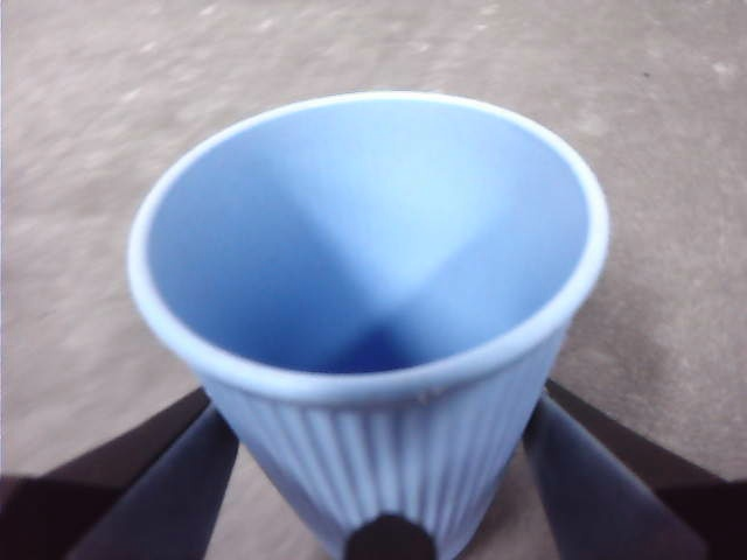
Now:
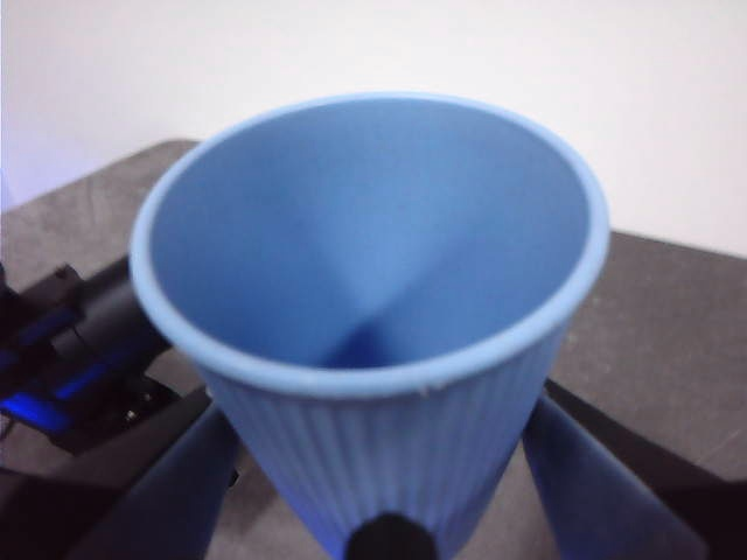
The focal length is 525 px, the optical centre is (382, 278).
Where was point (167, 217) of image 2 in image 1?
moved
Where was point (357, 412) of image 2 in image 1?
on the gripper
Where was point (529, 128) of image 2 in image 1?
moved
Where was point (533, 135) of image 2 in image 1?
moved
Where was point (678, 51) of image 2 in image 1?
out of view
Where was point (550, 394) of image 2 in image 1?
on the gripper
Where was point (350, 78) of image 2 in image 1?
out of view
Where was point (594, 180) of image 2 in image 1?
moved
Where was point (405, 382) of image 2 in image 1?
moved
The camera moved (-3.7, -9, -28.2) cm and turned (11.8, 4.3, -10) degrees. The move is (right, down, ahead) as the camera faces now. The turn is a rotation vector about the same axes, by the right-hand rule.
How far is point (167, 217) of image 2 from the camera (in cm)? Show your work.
In image 1: it moved, so can't triangulate
Depth ≈ 8.8 cm
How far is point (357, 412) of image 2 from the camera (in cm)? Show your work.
In image 1: it moves with the camera, so can't triangulate
Depth ≈ 6.2 cm
